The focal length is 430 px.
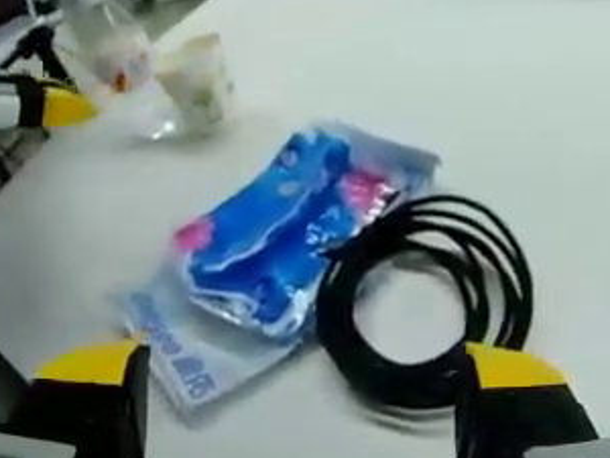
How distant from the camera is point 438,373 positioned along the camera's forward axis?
19.1 cm

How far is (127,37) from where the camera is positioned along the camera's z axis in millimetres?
357

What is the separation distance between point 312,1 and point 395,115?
1.180ft

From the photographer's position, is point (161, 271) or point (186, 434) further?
point (161, 271)

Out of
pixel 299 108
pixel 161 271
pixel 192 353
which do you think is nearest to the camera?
pixel 192 353

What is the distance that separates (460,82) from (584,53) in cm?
13.4

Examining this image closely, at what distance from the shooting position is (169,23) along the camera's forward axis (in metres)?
2.976

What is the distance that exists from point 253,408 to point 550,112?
0.293 metres

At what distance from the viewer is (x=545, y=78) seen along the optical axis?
318mm

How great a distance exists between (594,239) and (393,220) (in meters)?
0.124

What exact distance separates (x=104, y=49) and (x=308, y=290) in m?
0.301

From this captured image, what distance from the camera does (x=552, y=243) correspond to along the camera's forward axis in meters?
0.224

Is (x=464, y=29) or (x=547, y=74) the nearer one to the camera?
(x=547, y=74)

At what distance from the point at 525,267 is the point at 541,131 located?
0.472 ft

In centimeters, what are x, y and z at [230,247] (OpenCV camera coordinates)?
(-4.3, 1.1, 25.1)

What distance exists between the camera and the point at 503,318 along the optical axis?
0.651ft

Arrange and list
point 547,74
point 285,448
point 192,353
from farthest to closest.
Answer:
point 547,74
point 192,353
point 285,448

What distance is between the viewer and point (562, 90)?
301 millimetres

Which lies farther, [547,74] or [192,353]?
[547,74]

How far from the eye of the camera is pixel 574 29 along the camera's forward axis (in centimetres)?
35.1

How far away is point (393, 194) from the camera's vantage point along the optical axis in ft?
0.840

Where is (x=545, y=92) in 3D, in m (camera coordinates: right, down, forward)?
(0.203, -0.104, 0.306)

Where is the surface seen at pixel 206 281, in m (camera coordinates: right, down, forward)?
(-0.053, 0.030, 0.232)
